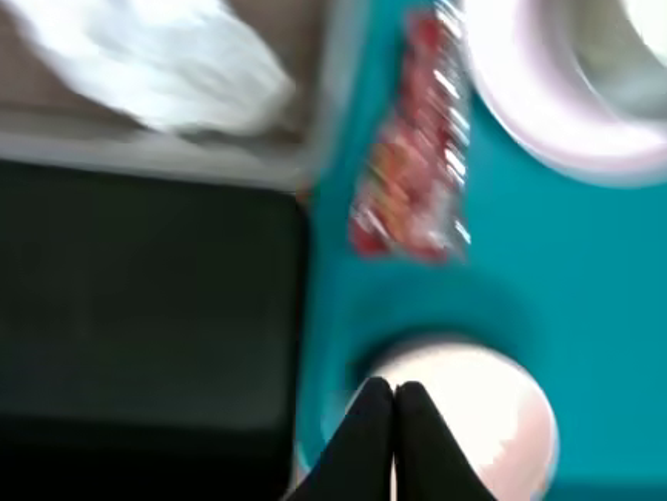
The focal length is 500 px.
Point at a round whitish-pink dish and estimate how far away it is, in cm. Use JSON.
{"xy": [487, 415], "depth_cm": 30.1}
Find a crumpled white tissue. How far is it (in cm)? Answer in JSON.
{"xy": [134, 39], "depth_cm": 23.6}
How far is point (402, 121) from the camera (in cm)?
27.0
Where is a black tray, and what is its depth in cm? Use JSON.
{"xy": [88, 301], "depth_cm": 28.7}
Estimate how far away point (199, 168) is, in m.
0.278
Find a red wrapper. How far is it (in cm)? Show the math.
Location: (418, 148)
Endpoints: (408, 257), (411, 11)
Size in the image = √((411 - 408)² + (257 - 11)²) = 246 px
Physical size ≈ 13.6 cm
Distance from the camera = focal length × physical size / size in the image = 500 × 13.6 / 246 = 27.6 cm
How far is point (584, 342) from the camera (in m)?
0.322
